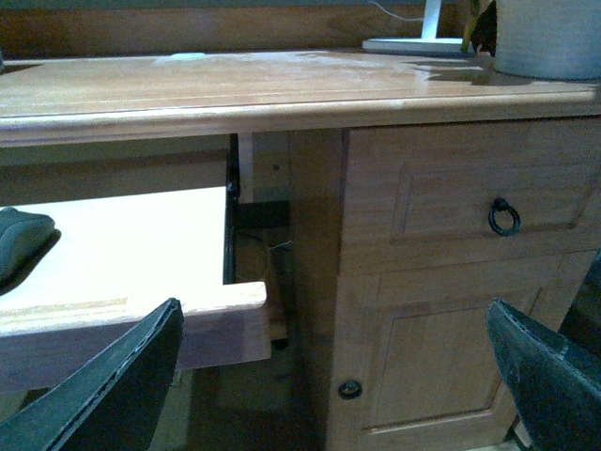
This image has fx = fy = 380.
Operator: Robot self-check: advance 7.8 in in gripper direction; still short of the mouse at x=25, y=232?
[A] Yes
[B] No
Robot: [B] No
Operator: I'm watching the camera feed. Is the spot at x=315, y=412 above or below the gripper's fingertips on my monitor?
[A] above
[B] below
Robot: [B] below
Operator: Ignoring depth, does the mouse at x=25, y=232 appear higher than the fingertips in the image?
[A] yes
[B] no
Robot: [A] yes
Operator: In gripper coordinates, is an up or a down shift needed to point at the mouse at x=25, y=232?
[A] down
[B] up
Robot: [A] down
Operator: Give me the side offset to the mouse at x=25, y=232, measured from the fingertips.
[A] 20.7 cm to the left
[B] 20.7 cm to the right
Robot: [A] 20.7 cm to the left
